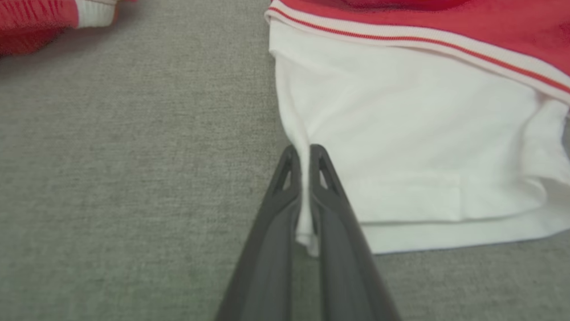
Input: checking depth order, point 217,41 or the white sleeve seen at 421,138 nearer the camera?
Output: The white sleeve seen at 421,138.
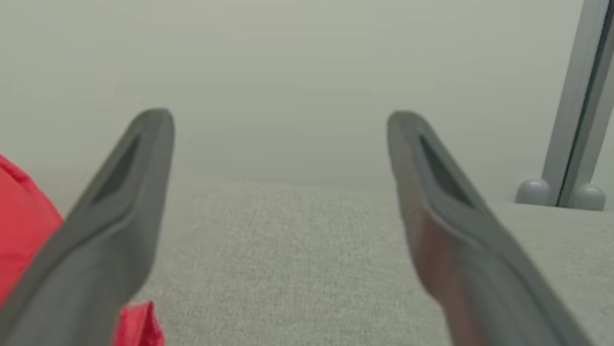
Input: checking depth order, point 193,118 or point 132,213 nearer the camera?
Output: Point 132,213.
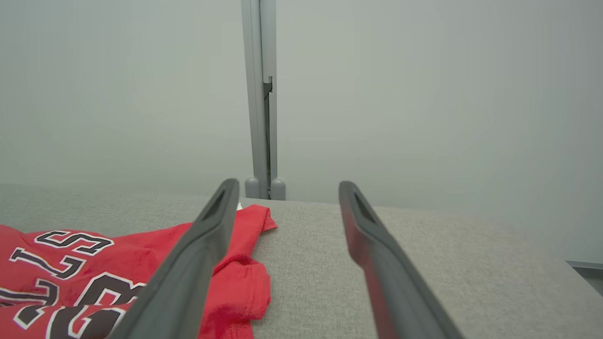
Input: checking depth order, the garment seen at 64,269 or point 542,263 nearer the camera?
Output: The garment seen at 64,269.
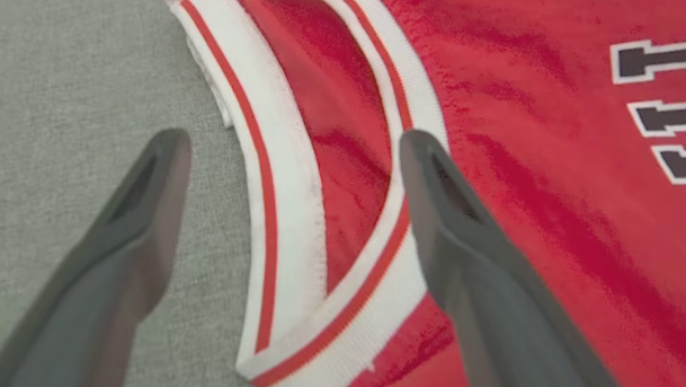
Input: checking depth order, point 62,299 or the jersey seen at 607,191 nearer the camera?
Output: Point 62,299.
